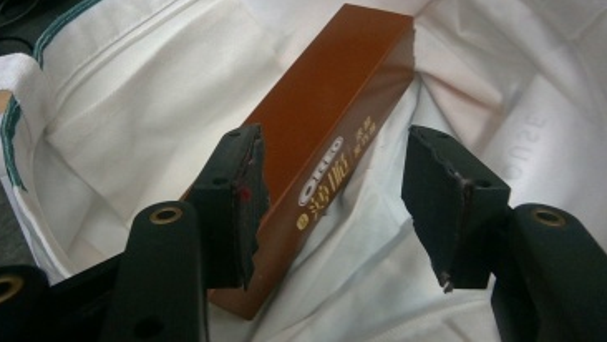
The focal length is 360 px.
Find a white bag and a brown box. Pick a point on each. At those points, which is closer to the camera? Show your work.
White bag: at (161, 60), depth: about 22.0 cm
Brown box: at (322, 113), depth: about 18.7 cm
Compare the depths: 18.7 < 22.0
Closer: brown box
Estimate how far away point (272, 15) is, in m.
0.270
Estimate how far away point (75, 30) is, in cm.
18.8
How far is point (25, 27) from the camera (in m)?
1.599
